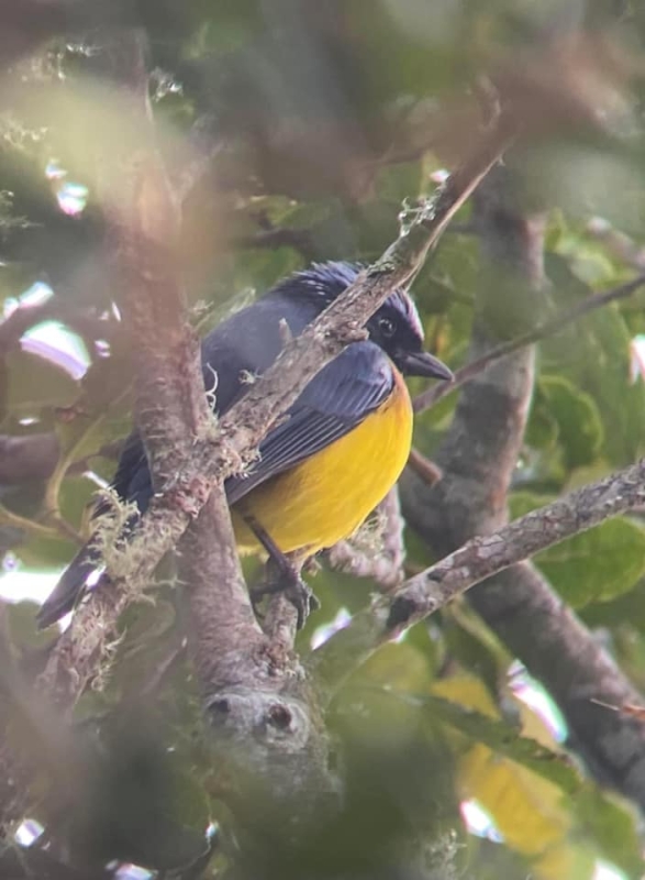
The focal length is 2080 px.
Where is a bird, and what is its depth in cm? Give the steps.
Pixel: (311, 433)
Opposite edges: (41, 625), (416, 311)
Size in the image = √((416 - 41)² + (625 - 311)²) = 489 px
Physical size ≈ 16.0 cm
Distance from the camera = focal length × physical size / size in the image = 2080 × 16.0 / 489 = 68.1 cm
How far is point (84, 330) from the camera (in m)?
0.39
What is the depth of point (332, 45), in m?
0.32
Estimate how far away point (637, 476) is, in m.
0.50
